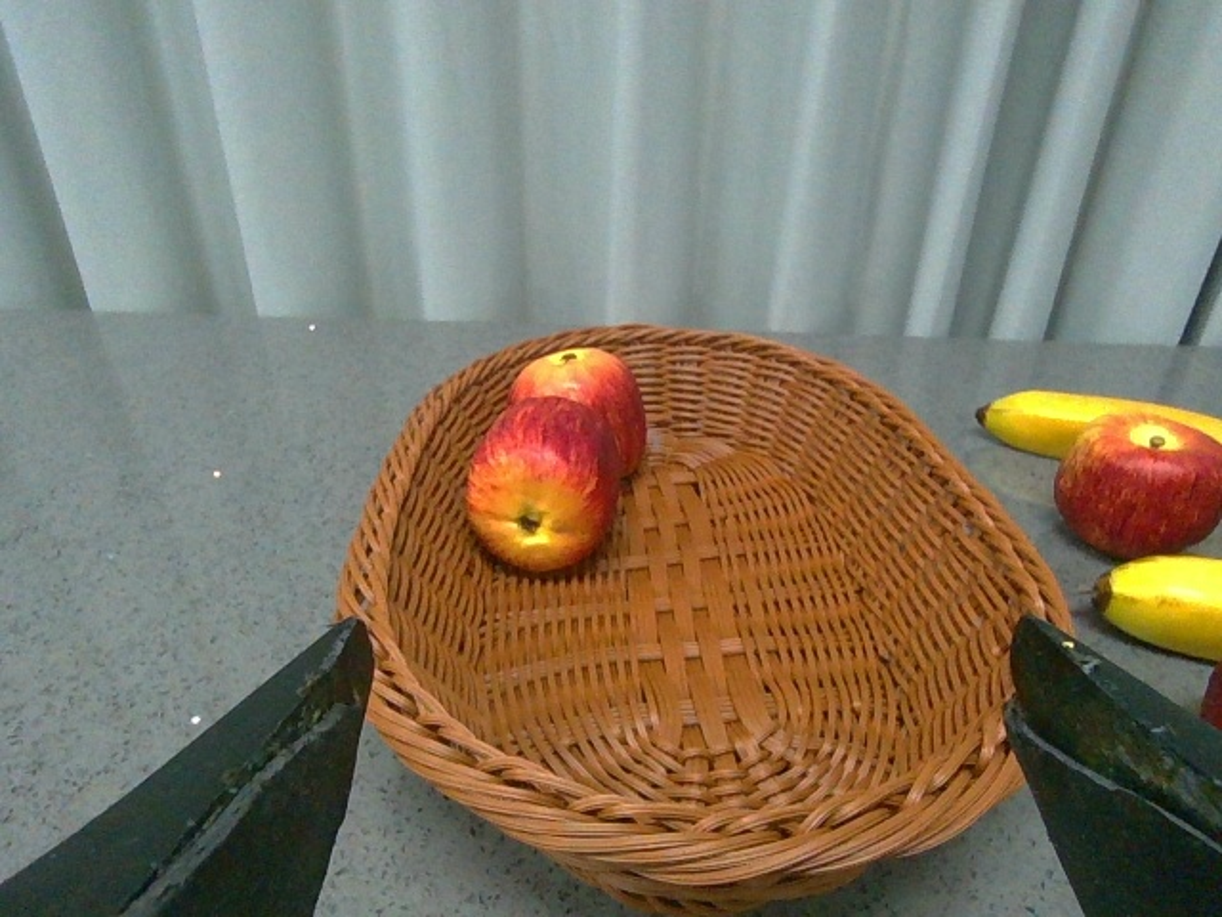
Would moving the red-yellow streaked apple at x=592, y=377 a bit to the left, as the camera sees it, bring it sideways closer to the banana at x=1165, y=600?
no
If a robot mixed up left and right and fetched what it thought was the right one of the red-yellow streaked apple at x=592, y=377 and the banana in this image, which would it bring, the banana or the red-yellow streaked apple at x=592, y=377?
the red-yellow streaked apple
